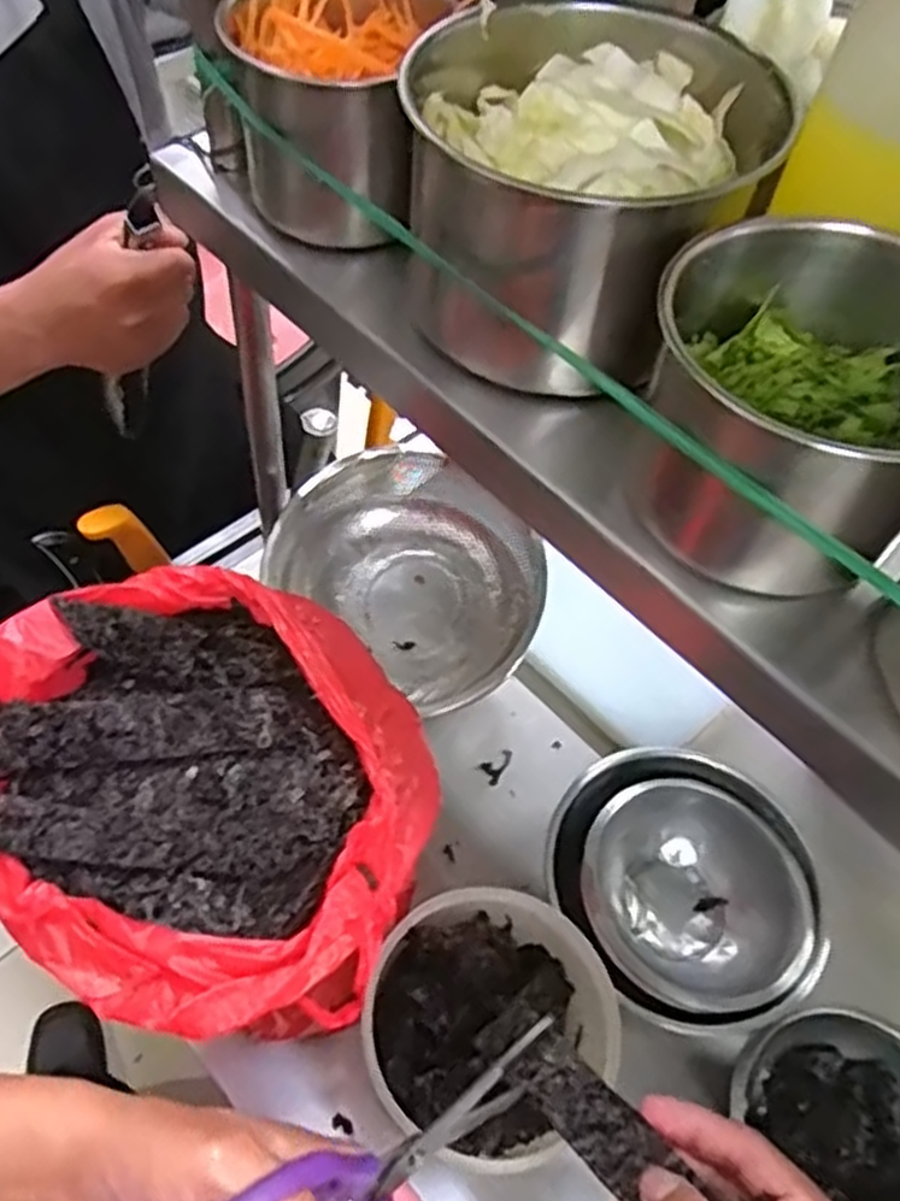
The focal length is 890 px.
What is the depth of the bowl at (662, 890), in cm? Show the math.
Opposite edges: (582, 896), (818, 896)
Real size ~ 17.1 cm
Apparent size = 818 - 582 = 236 px
Depth = focal length * real size / apparent size = 890 * 17.1 / 236 = 64.5 cm
